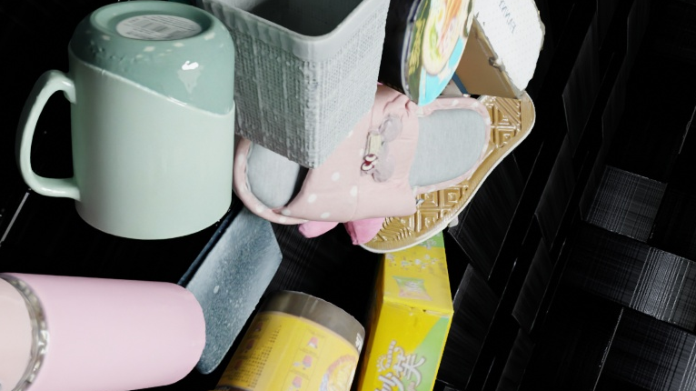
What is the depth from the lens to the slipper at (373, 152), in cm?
65.2
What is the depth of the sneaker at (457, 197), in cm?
87.4
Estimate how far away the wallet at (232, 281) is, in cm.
64.0
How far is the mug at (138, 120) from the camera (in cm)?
43.5
